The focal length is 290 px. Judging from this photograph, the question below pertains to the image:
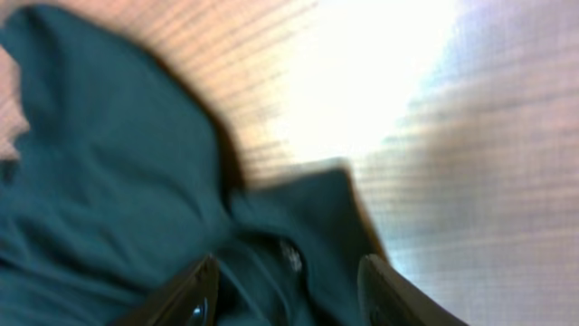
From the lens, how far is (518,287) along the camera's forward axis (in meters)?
0.15

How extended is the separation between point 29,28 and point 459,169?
1.024 feet

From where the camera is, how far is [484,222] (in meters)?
0.15

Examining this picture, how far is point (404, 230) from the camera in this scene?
16.5 centimetres

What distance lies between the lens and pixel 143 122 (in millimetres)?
209

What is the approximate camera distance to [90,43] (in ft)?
0.69

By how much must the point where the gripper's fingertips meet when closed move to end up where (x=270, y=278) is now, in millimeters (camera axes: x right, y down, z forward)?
(-9, 33, 75)

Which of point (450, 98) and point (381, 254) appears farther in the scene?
point (381, 254)

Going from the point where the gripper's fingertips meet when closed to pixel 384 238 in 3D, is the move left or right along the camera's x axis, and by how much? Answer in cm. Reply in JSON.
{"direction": "right", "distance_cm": 5.7}

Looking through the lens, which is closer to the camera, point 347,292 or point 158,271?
point 347,292

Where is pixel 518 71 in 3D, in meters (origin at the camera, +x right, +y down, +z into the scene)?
(0.106, -0.041, 0.133)

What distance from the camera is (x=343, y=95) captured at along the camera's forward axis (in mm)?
164

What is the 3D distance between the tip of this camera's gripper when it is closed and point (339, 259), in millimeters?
86

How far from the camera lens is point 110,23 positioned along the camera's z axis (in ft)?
0.71

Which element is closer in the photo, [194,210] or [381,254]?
[381,254]

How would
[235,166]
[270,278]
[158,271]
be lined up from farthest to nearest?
[158,271] > [235,166] > [270,278]

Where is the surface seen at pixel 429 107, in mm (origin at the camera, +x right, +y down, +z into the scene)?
(73, -28, 149)

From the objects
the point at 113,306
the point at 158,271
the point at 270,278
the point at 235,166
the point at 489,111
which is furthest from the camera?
the point at 113,306

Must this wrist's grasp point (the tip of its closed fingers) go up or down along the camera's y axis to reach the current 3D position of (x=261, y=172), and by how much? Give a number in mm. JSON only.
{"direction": "up", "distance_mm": 28}

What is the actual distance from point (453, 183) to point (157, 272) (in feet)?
0.72

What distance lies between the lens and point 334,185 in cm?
17.5

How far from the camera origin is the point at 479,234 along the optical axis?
152 millimetres

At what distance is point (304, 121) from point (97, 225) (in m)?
0.20

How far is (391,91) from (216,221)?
0.14 m

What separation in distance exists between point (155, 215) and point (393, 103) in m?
0.18

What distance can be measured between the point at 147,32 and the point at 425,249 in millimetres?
229

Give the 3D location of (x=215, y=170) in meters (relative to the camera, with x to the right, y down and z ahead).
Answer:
(-0.047, 0.006, 0.194)
